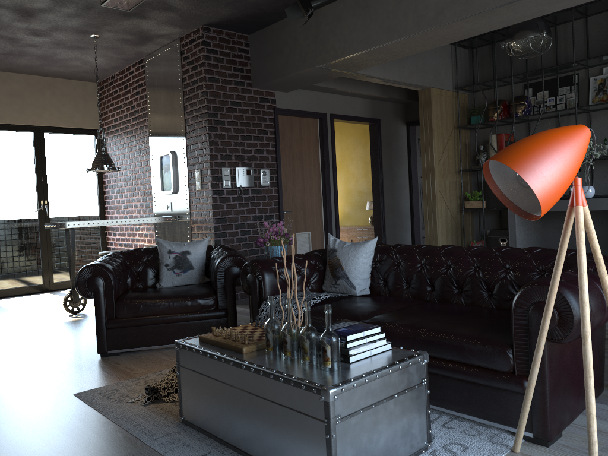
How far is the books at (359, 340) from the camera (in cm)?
259.0
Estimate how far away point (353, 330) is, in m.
2.574
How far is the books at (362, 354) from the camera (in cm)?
259.1
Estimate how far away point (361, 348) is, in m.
2.569
